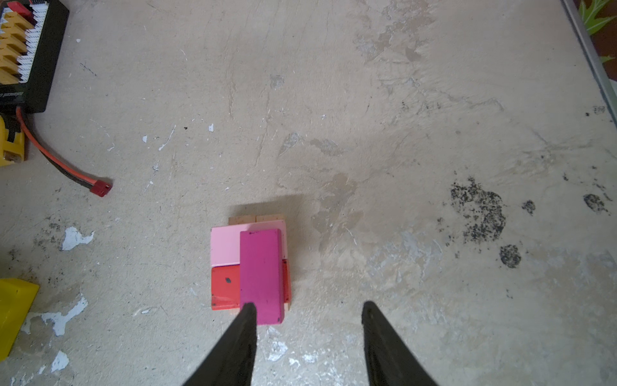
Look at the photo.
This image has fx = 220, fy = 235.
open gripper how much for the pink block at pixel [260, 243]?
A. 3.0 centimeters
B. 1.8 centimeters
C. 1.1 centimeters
A.

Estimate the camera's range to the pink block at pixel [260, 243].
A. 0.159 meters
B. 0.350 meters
A.

